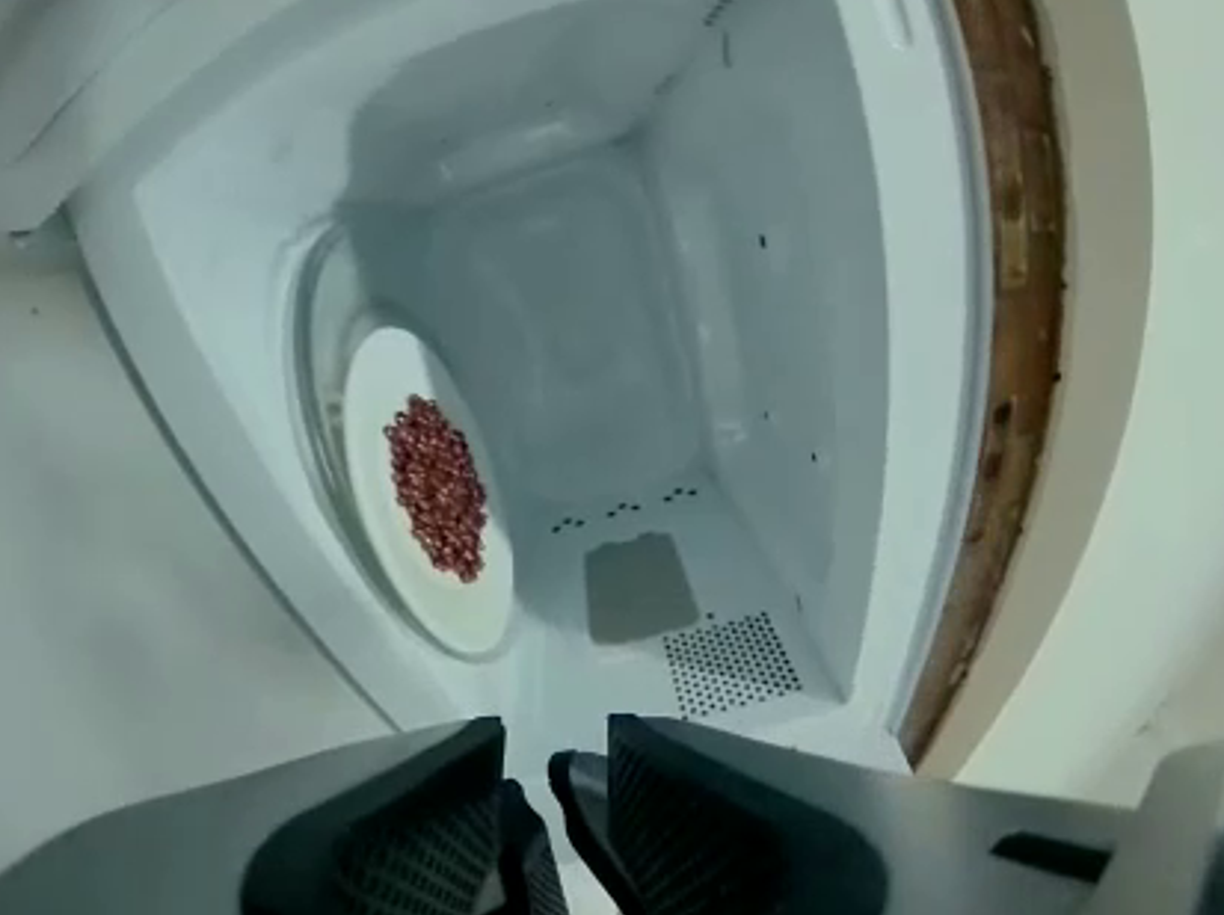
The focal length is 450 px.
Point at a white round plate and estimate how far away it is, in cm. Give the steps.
Location: (463, 614)
Edges: (384, 326), (466, 651)
Size in the image = √((466 - 384)² + (651 - 326)²) = 335 px
Actual size ≈ 14.8 cm
Depth = focal length × actual size / size in the image = 450 × 14.8 / 335 = 19.9 cm
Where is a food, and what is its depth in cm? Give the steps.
Location: (437, 481)
Edges: (408, 402), (471, 578)
Size in the image = √((471 - 408)² + (578 - 402)²) = 187 px
Actual size ≈ 8.6 cm
Depth = focal length × actual size / size in the image = 450 × 8.6 / 187 = 20.7 cm
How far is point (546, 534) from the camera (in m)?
0.379
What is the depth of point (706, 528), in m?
0.326
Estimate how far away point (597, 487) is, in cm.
39.2
